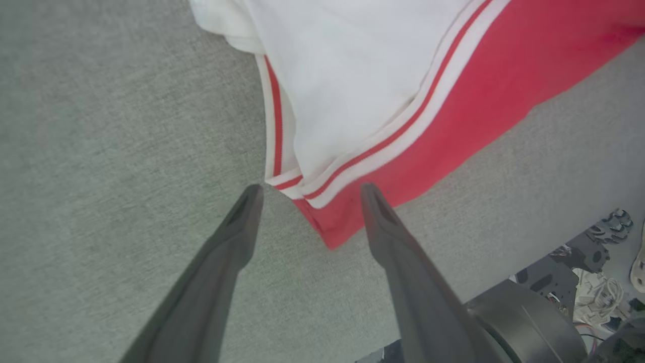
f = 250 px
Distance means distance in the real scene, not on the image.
<question>How far is point (578, 136) located from point (204, 261)?</question>
<answer>Approximately 0.243 m.</answer>
<question>Let me know the depth of point (578, 136).</question>
<answer>0.168 m or so.</answer>
<question>Give me the difference in range between point (576, 289) and point (204, 261), the first being farther.</question>
<answer>Depth difference is 0.419 m.</answer>
<question>What's the camera's distance to point (335, 315)?</question>
<answer>The depth is 0.158 m.</answer>
<question>What's the camera depth reading for point (354, 145)?</question>
<answer>Roughly 0.125 m.</answer>
<question>What distance is point (92, 121) from the camera at?</question>
<answer>Close to 0.111 m.</answer>
<question>Checking: how far is point (66, 268) from my camera right now?</question>
<answer>Point (66, 268) sits about 0.118 m away.</answer>
<question>From point (576, 289), how far is point (354, 145)?</question>
<answer>Just about 0.683 m.</answer>
